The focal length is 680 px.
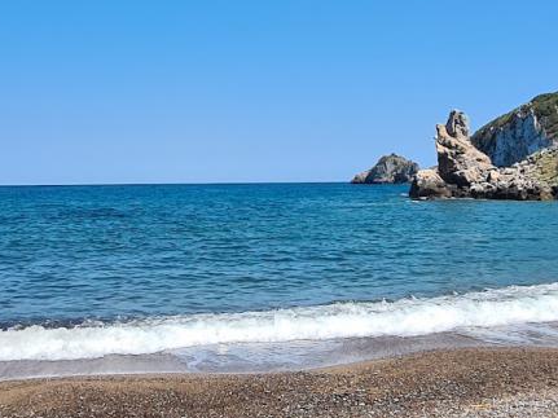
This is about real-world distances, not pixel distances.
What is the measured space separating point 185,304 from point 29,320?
372 centimetres

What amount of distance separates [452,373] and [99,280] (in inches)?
543

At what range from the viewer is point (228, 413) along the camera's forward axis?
9454mm

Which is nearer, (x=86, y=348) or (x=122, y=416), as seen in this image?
(x=122, y=416)

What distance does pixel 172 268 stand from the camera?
24369 millimetres

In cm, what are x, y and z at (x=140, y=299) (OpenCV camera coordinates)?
(-363, 232, 1857)

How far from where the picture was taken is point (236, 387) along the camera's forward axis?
10643 millimetres

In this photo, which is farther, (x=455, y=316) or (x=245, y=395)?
(x=455, y=316)

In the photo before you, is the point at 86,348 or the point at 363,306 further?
the point at 363,306

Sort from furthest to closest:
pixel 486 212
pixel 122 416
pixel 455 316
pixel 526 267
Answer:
pixel 486 212 → pixel 526 267 → pixel 455 316 → pixel 122 416

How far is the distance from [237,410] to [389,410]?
204cm

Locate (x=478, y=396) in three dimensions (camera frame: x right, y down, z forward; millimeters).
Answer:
(2813, 2579, 9722)

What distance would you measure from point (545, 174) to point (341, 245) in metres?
51.8

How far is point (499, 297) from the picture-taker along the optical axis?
57.3ft

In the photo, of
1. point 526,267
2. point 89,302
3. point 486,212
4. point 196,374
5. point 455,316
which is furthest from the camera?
point 486,212

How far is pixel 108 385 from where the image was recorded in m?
10.9

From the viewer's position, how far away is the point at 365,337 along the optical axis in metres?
14.1

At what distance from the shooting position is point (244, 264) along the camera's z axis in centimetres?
2509

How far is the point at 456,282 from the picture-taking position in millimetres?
20131

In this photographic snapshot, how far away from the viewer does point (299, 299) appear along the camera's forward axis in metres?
18.1

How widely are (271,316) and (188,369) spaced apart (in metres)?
3.78

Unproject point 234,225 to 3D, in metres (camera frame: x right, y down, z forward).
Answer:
(-2.78, 0.93, 45.38)

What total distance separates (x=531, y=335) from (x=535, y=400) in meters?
4.77
